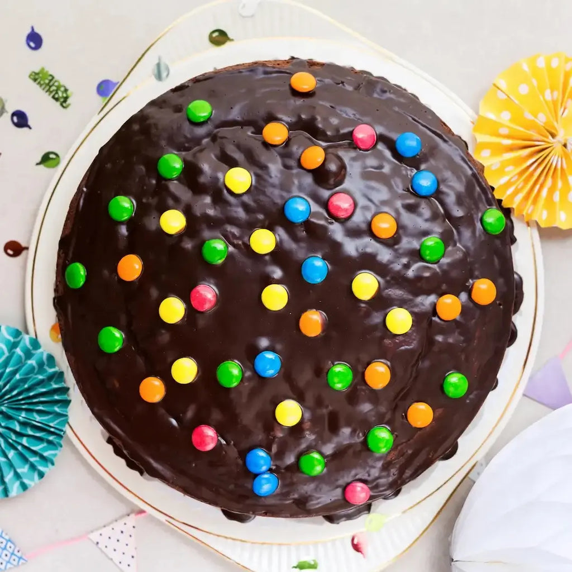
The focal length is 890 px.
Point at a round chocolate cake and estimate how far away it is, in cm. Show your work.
Location: (285, 290)
Edges: (130, 118), (439, 458)
Apparent size = √((439 − 130)² + (458 − 118)²) = 459 px
True size ≈ 24.8 cm
Depth = focal length × true size / apparent size = 890 × 24.8 / 459 = 48.1 cm
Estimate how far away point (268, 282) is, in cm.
47.6
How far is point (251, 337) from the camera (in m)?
0.478
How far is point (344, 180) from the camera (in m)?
0.474
